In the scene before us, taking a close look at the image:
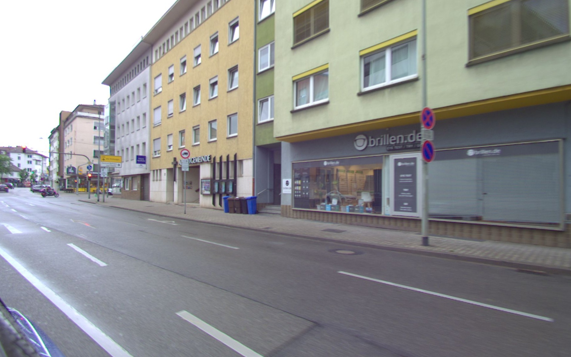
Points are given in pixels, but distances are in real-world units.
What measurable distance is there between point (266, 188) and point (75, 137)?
61608mm

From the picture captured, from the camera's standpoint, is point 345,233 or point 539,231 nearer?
point 539,231

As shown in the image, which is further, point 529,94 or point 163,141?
point 163,141

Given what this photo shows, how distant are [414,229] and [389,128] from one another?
3.64 meters

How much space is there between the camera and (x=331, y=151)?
44.3 feet

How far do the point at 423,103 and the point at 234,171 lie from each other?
43.6ft

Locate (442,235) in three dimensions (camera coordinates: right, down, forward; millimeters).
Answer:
(4938, 1758, 9810)

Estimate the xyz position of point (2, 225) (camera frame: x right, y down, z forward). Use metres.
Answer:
(-10.89, 1.75, 11.82)

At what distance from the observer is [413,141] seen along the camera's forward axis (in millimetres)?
10752

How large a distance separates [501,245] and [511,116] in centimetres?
350

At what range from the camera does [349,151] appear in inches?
504

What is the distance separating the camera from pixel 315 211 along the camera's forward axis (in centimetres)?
1404

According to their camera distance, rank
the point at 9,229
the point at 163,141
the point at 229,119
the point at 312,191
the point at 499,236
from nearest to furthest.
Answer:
the point at 499,236 → the point at 9,229 → the point at 312,191 → the point at 229,119 → the point at 163,141

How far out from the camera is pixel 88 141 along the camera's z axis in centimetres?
6252

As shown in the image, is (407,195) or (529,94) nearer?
(529,94)

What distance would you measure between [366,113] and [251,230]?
19.9 feet

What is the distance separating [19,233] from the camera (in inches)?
381

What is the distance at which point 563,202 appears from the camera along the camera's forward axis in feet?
26.1

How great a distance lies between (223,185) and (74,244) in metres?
12.2

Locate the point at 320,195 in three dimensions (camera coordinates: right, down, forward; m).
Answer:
(1.79, 0.82, 15.80)

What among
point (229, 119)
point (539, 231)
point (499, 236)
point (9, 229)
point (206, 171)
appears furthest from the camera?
point (206, 171)

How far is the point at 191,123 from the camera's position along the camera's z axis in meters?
23.6

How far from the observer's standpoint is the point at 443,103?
30.2ft
